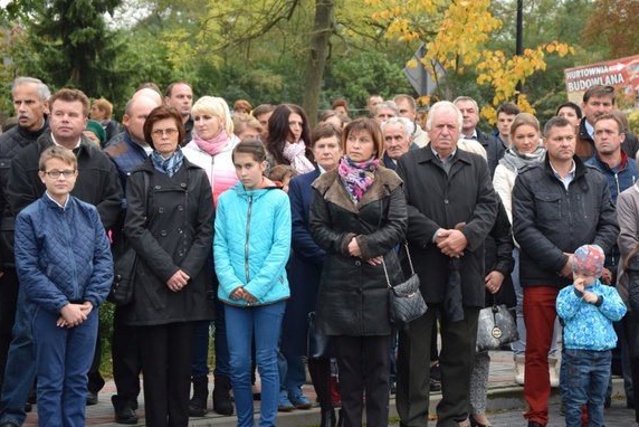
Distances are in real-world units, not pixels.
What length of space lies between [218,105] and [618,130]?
11.1ft

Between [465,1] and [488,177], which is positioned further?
[465,1]

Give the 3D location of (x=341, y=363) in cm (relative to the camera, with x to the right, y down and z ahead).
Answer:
(15, 103, 812)

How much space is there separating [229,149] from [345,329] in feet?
6.10

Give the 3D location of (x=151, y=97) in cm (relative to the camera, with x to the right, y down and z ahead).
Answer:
(-126, -87, 881)

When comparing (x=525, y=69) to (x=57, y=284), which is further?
(x=525, y=69)

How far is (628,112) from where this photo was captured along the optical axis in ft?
86.4

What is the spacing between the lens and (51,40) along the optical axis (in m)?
30.3

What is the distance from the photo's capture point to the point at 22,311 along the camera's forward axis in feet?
25.5

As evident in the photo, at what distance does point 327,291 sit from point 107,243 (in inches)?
60.4

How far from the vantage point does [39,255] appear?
7351mm

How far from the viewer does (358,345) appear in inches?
320

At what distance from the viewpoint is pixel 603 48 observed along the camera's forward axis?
182ft

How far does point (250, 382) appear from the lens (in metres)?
8.08

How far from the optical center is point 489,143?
11.2m

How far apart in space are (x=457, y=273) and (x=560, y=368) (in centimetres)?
168

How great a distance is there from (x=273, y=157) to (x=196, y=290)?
86.6 inches

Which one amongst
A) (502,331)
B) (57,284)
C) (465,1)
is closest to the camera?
(57,284)

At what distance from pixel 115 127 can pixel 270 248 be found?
5.58m

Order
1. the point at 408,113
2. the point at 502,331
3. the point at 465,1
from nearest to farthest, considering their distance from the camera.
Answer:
the point at 502,331
the point at 408,113
the point at 465,1

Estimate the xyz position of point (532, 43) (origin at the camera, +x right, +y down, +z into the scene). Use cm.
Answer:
(1149, -919, 6326)

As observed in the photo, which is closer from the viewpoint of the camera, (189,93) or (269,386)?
(269,386)

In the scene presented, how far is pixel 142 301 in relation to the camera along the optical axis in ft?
25.4
